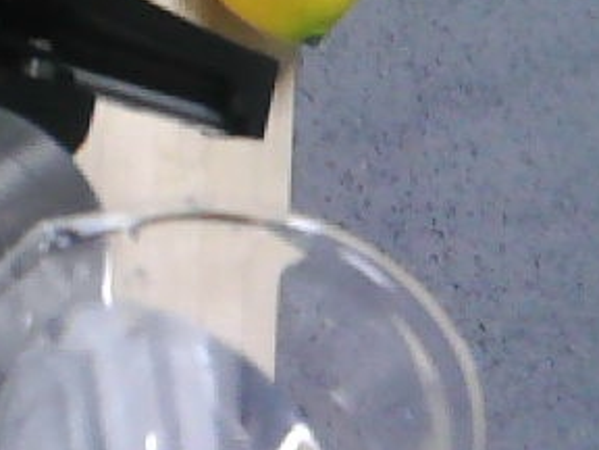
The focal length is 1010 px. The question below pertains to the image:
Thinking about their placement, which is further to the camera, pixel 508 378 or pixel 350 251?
pixel 508 378

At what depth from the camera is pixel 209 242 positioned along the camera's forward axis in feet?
0.374

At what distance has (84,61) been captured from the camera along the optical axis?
0.637 ft

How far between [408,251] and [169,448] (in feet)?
1.068

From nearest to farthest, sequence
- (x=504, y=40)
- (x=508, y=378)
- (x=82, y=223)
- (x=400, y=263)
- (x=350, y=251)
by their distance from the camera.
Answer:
(x=82, y=223), (x=350, y=251), (x=400, y=263), (x=508, y=378), (x=504, y=40)

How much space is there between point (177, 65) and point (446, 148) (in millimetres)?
262

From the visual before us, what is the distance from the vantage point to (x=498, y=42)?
0.488m

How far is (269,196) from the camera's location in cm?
36.7

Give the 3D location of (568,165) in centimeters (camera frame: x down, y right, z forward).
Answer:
(-2.8, 12.8, 50.5)

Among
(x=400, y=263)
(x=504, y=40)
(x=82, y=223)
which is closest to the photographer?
(x=82, y=223)

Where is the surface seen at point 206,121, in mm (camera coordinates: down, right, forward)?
(-22, -20, 222)

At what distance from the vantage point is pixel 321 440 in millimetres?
115

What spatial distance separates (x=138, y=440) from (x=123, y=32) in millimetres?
102

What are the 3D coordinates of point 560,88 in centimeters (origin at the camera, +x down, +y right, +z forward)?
(-6.5, 12.5, 51.1)

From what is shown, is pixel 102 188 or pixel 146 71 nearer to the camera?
pixel 146 71

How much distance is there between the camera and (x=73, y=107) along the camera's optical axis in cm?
18.7

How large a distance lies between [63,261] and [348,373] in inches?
1.35

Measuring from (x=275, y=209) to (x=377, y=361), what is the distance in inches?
9.96

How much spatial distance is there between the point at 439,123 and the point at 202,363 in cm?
35.4

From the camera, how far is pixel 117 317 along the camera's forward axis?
110mm

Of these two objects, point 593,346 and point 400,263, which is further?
point 593,346

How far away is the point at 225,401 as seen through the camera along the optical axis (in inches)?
4.45

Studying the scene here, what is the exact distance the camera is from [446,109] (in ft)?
1.504
